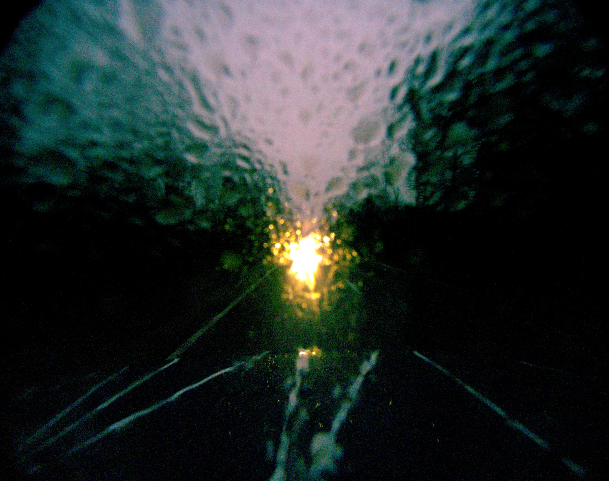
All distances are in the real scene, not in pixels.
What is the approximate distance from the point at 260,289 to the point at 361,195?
47137 millimetres

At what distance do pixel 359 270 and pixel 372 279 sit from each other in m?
2.50

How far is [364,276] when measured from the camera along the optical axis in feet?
31.5

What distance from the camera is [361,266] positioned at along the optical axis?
13.2 metres

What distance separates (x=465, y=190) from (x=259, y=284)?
18.1 m

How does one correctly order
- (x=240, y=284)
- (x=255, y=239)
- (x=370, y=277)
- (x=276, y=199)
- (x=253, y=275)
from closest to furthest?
(x=240, y=284) → (x=370, y=277) → (x=253, y=275) → (x=255, y=239) → (x=276, y=199)

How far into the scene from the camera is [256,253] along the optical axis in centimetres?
3140

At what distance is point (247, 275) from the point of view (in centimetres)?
1104

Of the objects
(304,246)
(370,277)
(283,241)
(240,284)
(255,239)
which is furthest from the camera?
(283,241)

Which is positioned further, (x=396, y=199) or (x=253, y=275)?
(x=396, y=199)

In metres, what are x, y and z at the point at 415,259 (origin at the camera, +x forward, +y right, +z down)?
(21.65, 11.08, 1.73)

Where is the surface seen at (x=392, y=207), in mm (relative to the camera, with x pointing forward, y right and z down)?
(40654, 16508, -6694)

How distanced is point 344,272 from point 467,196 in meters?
14.1

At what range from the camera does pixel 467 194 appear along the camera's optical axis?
17319 millimetres

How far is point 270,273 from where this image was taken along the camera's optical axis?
11.1m

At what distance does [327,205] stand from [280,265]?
65.7m

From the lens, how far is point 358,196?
5194cm

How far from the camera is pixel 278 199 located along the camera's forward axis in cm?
4974

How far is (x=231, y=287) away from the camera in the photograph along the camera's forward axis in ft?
27.1

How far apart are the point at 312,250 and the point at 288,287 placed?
24.5m

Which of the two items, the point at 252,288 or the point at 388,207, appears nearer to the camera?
the point at 252,288

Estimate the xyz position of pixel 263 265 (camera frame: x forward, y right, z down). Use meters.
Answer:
(15.24, -3.00, 1.61)
